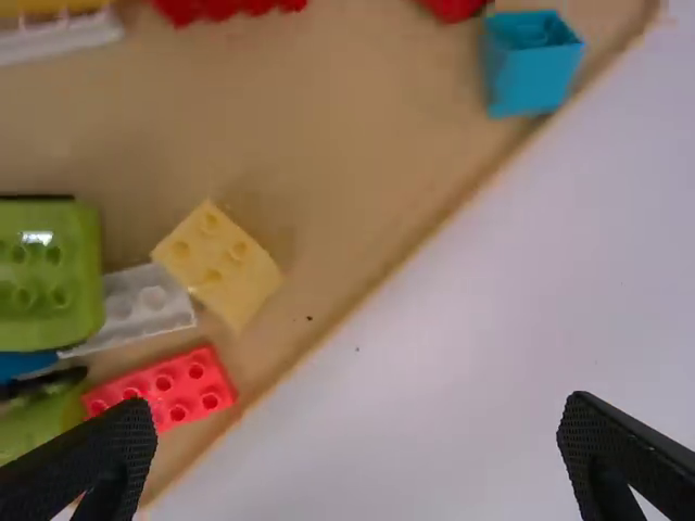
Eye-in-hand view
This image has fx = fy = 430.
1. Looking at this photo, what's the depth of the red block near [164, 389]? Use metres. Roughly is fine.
0.20
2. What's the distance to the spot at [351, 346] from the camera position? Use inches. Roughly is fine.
8
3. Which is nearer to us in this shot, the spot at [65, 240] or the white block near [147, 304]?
spot at [65, 240]
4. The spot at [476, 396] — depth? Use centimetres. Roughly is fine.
22
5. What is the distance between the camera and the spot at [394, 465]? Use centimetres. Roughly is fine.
23
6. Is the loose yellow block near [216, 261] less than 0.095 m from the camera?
nope
